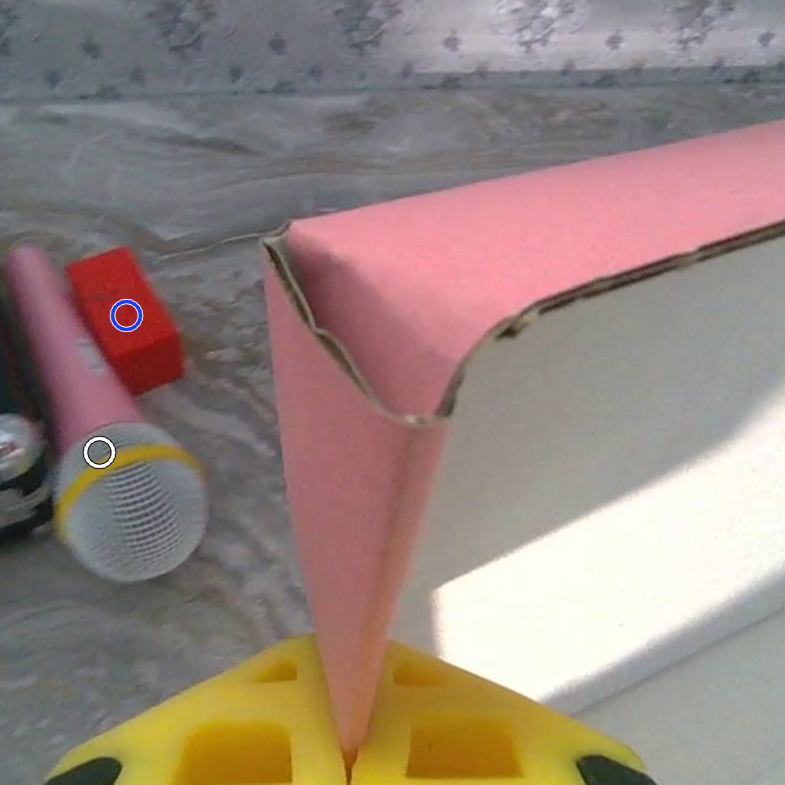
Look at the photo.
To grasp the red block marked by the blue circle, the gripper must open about 3.2 centimeters.
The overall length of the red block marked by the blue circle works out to 6.7 centimeters.
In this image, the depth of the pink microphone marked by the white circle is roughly 24.1 centimeters.
